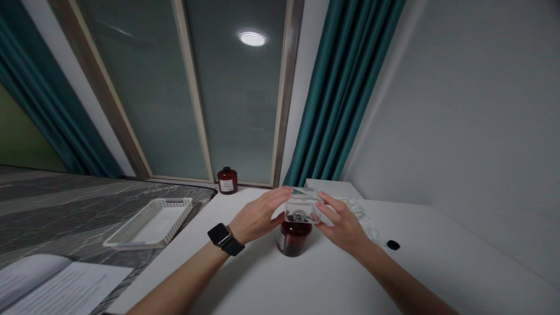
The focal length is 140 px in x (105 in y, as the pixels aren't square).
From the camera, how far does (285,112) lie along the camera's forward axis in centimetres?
121.0

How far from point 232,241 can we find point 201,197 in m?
0.698

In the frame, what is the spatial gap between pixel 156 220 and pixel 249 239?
0.662m

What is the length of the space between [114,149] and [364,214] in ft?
8.765

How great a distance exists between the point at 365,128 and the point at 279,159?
0.831m

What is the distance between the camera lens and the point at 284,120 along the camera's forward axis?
1.231 m

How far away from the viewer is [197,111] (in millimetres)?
1351

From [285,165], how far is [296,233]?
1.170 m

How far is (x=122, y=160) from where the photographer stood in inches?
72.17

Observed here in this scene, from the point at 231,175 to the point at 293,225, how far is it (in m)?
0.347

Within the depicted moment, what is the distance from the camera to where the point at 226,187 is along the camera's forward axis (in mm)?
558

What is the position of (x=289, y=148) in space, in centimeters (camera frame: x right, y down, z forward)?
(9.0, -11.9, 136.4)

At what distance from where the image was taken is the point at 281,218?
0.293m

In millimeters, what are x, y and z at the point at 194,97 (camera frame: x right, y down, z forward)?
(-766, -713, 1287)

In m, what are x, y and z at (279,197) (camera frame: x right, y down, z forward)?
(0.000, 0.095, 0.248)

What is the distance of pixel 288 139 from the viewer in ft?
4.336

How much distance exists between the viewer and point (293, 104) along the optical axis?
116.9 cm

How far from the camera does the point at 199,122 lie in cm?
144.2
